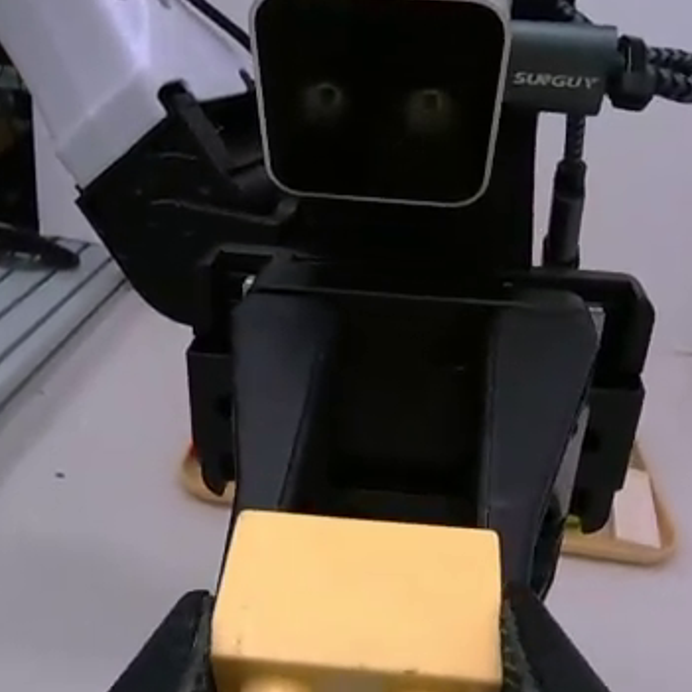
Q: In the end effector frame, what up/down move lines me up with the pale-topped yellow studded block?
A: up 0.8 cm
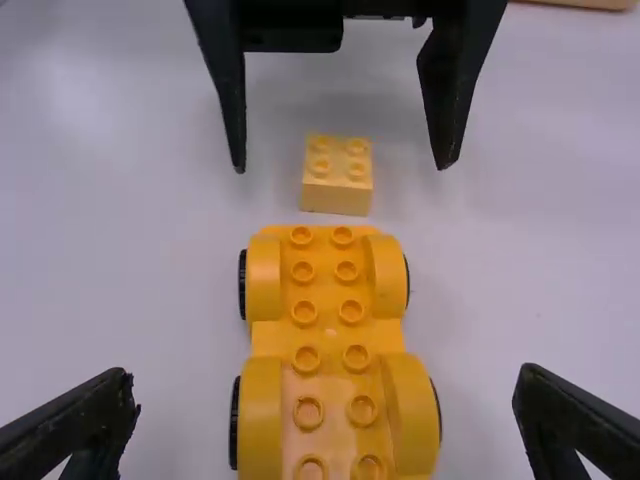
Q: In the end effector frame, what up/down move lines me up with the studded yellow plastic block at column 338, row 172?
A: up 2.4 cm
